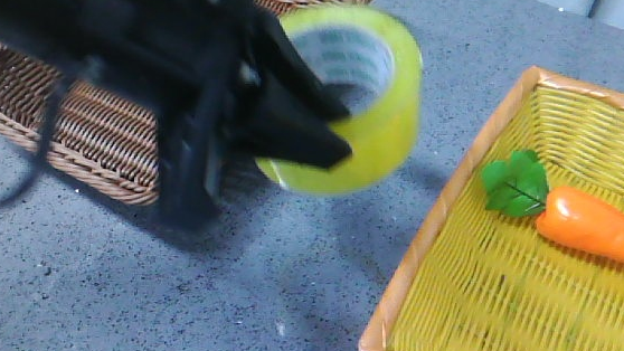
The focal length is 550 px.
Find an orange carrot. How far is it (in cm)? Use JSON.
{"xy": [577, 219], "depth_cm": 38.2}
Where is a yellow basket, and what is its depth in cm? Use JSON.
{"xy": [547, 344], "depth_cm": 36.9}
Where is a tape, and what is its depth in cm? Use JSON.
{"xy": [353, 45], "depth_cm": 32.0}
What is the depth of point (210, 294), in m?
0.400
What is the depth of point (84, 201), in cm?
45.0
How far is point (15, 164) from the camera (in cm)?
47.4
